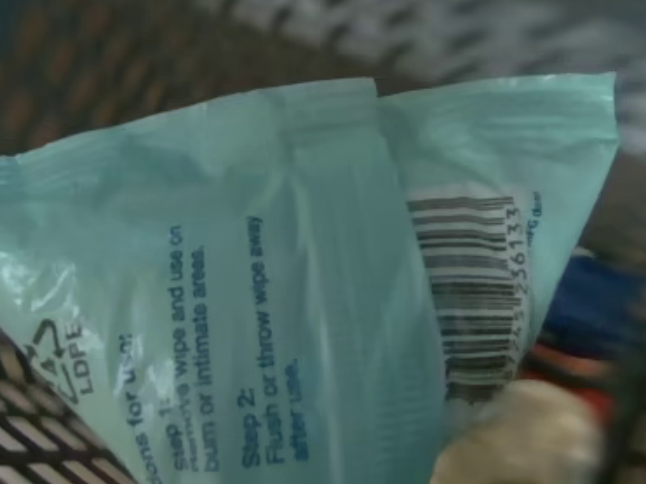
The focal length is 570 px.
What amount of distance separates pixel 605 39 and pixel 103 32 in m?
0.265

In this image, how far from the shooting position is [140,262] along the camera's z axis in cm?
7.8

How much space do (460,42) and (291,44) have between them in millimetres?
107

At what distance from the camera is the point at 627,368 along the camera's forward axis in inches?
13.68

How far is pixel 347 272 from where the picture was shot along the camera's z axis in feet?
0.249

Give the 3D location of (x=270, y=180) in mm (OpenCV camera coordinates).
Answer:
(-8, -9, 81)

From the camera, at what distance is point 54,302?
0.079 meters

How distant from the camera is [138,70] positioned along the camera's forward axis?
1.156ft

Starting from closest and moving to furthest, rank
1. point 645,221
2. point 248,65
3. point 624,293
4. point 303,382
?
point 303,382, point 645,221, point 624,293, point 248,65

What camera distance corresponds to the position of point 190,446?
72mm

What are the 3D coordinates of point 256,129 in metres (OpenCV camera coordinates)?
(-0.010, -0.017, 0.088)

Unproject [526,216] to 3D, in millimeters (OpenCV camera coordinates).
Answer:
(30, -4, 85)

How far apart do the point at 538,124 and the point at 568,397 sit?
11.97 inches

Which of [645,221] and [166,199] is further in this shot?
[645,221]

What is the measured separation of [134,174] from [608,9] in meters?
0.210

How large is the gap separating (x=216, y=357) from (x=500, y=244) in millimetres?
44

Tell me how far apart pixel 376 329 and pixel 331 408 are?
0.47 inches

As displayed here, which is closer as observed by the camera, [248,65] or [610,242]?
[610,242]

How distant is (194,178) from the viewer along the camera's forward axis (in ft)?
0.280

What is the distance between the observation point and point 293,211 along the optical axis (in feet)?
0.255

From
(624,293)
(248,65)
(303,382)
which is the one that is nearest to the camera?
(303,382)

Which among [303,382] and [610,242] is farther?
[610,242]

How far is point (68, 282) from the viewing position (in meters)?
0.078
